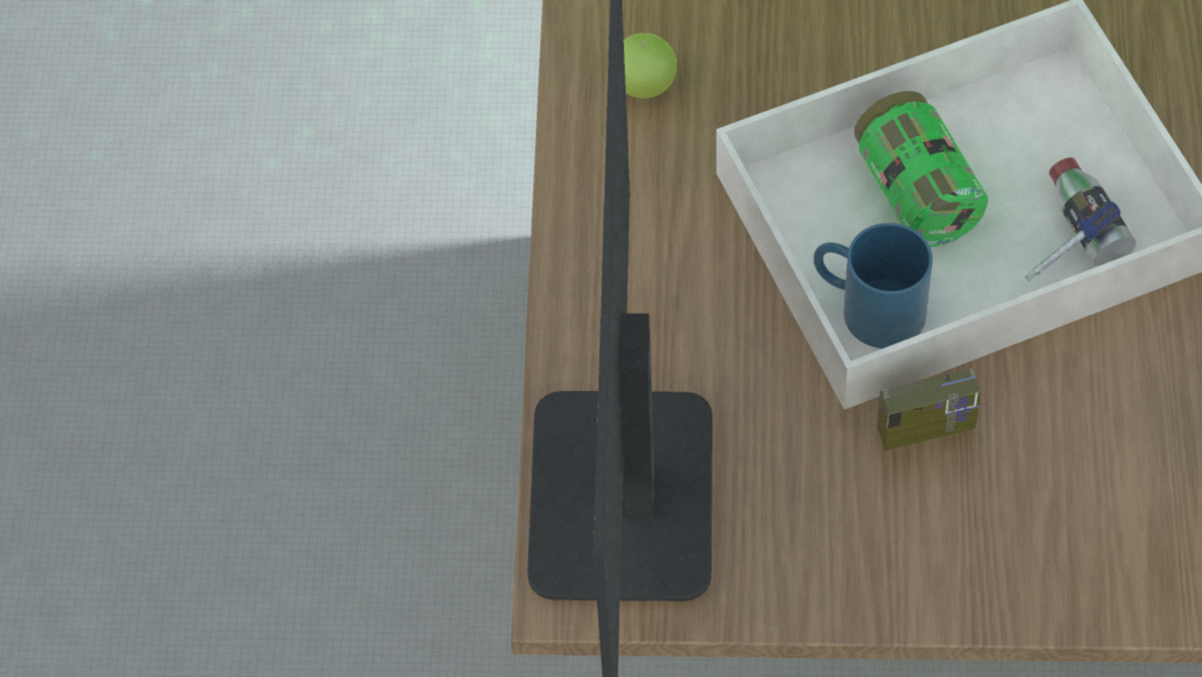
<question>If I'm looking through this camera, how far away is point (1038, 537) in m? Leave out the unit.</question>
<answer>2.79</answer>
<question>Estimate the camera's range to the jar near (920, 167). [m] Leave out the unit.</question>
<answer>2.90</answer>
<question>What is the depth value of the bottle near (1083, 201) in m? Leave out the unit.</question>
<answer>2.92</answer>
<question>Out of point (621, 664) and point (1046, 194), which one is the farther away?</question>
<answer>point (621, 664)</answer>
